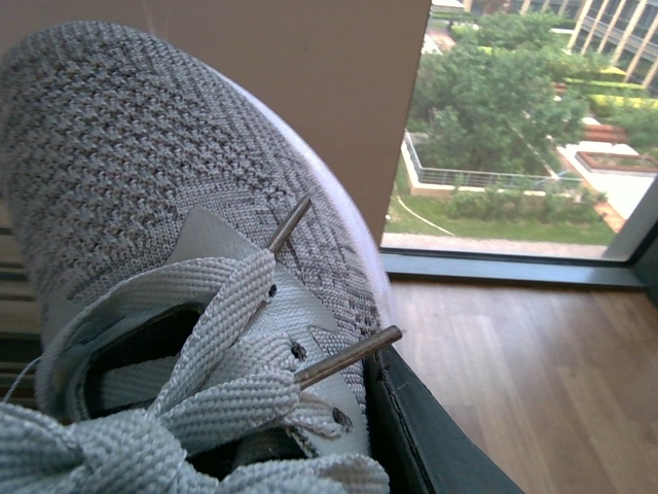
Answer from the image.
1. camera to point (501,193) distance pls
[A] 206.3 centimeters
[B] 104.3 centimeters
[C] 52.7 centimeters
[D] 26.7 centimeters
[B] 104.3 centimeters
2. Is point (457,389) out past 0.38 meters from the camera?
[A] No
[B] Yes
[B] Yes
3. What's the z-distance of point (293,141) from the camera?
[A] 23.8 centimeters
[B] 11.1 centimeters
[B] 11.1 centimeters
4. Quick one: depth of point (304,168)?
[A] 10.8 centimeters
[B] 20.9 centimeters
[A] 10.8 centimeters
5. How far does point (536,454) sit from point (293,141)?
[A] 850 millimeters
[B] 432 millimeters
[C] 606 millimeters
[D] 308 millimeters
[A] 850 millimeters
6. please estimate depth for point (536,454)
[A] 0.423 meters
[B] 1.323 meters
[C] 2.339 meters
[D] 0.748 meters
[D] 0.748 meters
